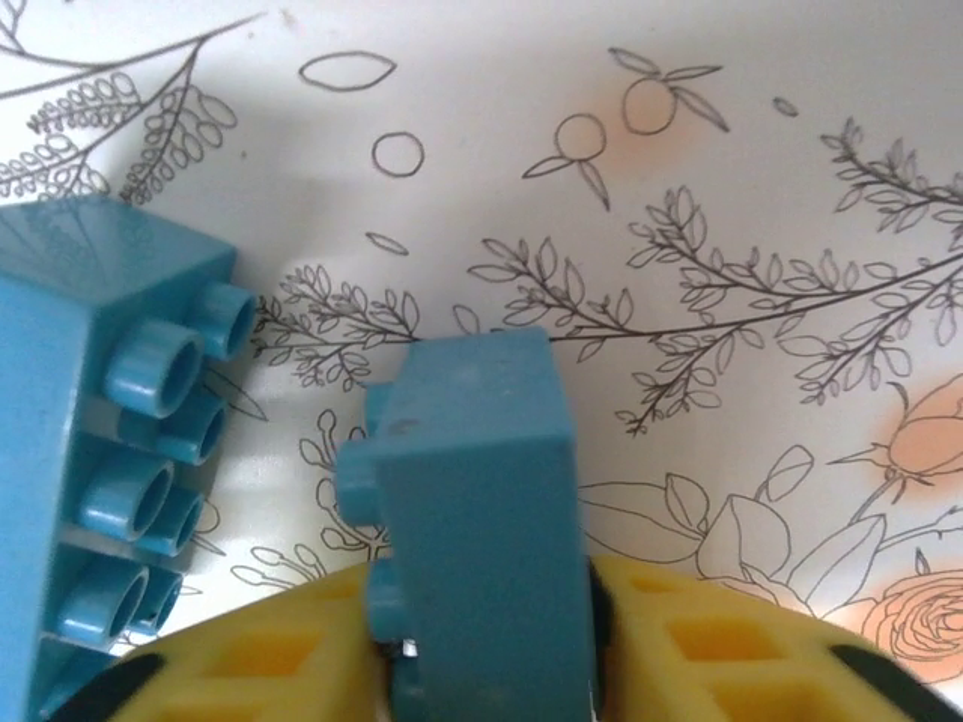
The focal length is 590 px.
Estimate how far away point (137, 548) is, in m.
0.08
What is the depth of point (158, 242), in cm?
6.8
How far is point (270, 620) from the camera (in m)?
0.07
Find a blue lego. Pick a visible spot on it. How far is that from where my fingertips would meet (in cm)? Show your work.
Where the fingertips would meet: at (493, 584), depth: about 9.3 cm
Blue lego: at (122, 304), depth: about 5.6 cm
Ahead = object depth - fingertip depth = 5.6 - 9.3 = -3.7 cm
Right of the fingertips: about -3.6 cm
Down from the fingertips: about -4.1 cm
Distance = sqrt(ahead^2 + right^2 + down^2) = sqrt((-3.7)^2 + (-3.6)^2 + (-4.1)^2) = 6.6 cm
